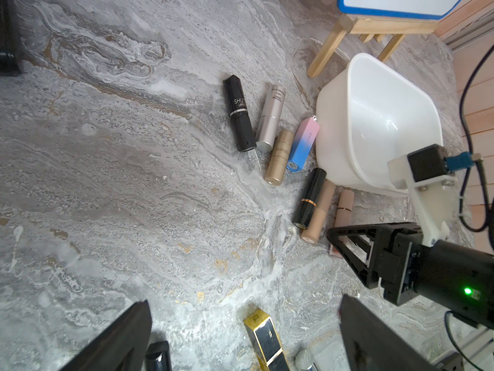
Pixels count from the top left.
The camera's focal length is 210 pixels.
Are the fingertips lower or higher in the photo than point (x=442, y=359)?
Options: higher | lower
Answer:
higher
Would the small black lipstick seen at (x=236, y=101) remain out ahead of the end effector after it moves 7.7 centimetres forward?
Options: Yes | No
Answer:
Yes
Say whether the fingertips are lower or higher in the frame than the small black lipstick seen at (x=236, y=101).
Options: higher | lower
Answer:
lower
